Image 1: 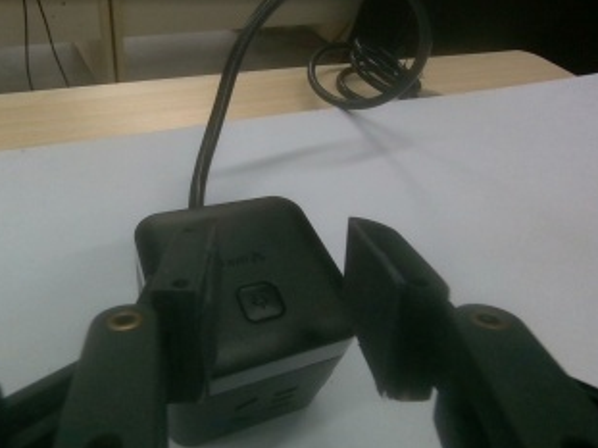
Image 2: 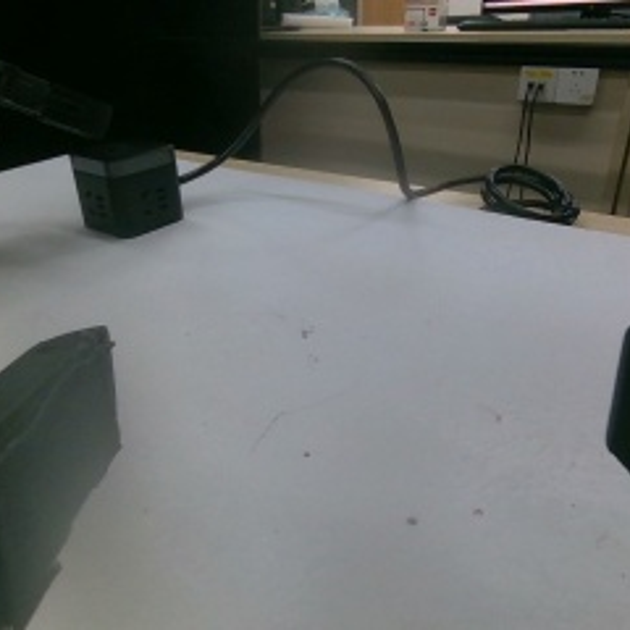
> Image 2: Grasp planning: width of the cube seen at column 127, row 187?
0.069 m
